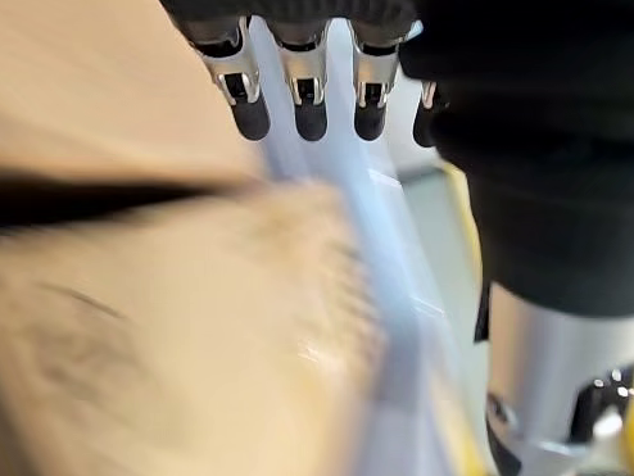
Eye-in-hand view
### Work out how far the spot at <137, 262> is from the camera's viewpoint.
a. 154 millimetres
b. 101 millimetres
a

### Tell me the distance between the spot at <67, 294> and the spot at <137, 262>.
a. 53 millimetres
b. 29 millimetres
b

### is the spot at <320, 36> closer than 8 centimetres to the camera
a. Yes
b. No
b

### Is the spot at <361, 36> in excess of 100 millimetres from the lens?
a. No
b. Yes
b

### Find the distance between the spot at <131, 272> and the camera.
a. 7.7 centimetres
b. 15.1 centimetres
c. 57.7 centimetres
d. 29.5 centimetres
b

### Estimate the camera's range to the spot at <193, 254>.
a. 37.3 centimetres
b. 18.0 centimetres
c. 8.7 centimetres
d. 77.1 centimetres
b

